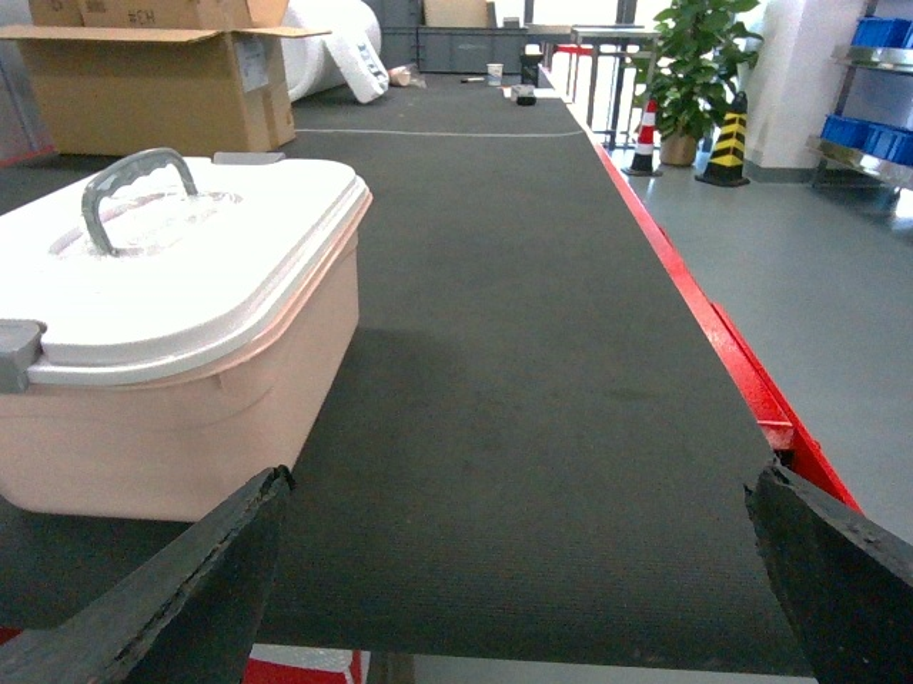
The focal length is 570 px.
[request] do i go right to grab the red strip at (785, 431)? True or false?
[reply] True.
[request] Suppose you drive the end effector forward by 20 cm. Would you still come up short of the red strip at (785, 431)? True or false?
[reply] True.
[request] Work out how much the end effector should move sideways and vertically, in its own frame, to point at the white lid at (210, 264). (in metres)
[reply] Go 0.158 m to the left and 0.047 m down.
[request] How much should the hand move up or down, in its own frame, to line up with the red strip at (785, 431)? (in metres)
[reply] The up/down move of the end effector in its own frame that lines it up with the red strip at (785, 431) is 0.216 m down.
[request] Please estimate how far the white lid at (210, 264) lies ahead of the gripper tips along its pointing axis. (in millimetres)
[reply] 226 mm or so.
